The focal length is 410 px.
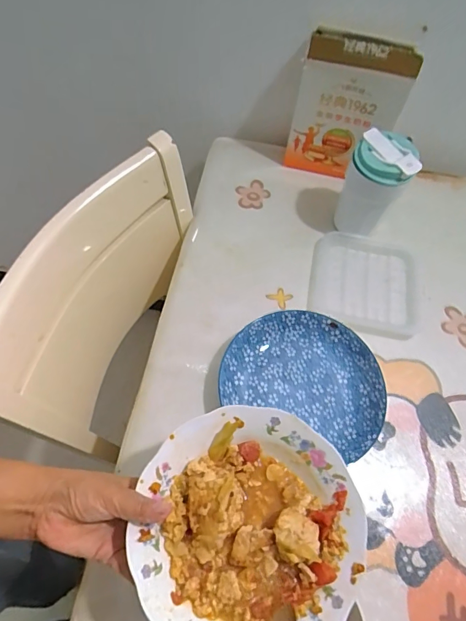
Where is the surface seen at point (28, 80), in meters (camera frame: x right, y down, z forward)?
(-0.263, -0.296, 0.527)

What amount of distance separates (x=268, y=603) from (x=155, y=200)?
1.653ft

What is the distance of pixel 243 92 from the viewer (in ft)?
2.254

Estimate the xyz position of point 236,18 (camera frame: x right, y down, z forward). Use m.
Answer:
(0.004, -0.360, 0.504)

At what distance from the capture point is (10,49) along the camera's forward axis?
0.456m

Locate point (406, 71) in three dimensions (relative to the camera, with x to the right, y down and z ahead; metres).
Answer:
(0.232, -0.319, 0.547)

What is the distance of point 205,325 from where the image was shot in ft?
1.873

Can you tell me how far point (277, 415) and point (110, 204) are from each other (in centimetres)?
35.5

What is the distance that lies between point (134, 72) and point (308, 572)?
61.6 centimetres

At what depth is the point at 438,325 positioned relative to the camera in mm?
584

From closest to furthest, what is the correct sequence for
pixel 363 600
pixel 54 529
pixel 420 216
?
1. pixel 54 529
2. pixel 363 600
3. pixel 420 216

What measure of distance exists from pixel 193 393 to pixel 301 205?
1.189 feet

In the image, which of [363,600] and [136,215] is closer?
[363,600]

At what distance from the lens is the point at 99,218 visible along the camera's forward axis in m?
0.546

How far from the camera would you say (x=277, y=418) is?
0.382 m

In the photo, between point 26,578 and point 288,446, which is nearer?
point 288,446

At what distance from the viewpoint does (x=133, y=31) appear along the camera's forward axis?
1.477 ft

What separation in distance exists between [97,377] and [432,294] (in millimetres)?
523

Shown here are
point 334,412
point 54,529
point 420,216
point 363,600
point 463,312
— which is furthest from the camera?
point 420,216

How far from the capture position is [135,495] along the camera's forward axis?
1.122 ft

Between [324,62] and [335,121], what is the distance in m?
0.094

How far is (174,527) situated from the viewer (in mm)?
350

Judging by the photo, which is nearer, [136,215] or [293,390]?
[293,390]
